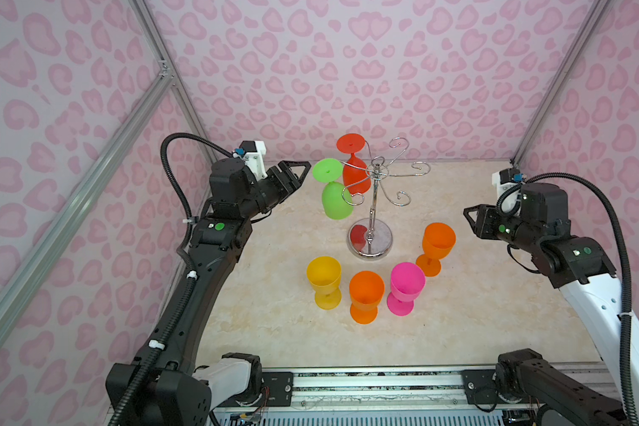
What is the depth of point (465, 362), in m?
0.791
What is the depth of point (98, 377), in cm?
70.0
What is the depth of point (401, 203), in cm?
69.0
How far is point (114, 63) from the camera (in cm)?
75.0
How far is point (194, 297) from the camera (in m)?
0.450
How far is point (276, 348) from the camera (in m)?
0.814
